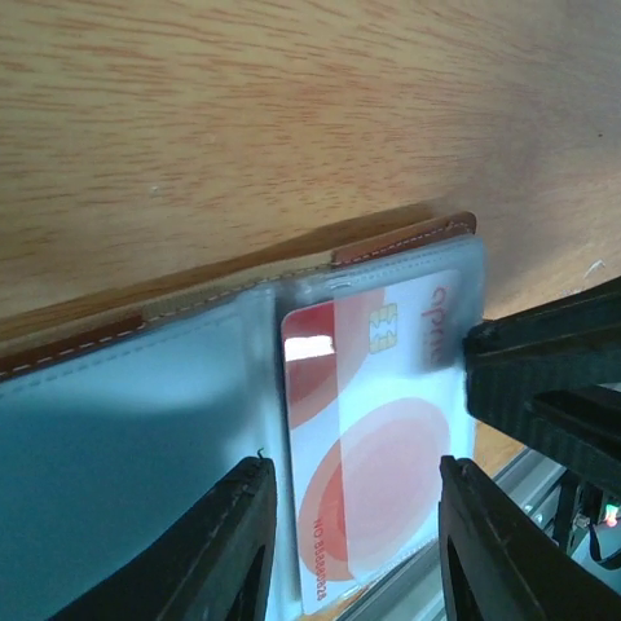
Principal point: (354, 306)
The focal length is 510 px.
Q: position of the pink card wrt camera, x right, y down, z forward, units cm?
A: 0.5, 1.5, 12.3
